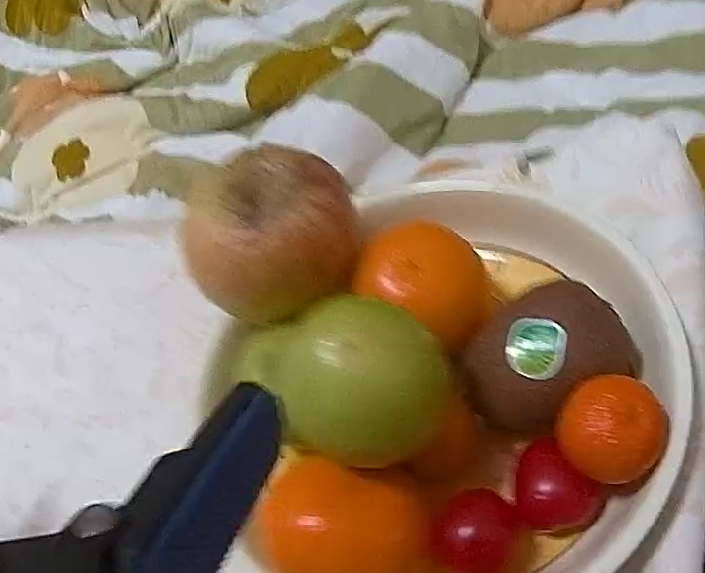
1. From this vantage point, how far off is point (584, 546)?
0.184 metres
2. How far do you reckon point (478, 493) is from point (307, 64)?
0.638 metres
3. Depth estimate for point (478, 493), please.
0.197 metres
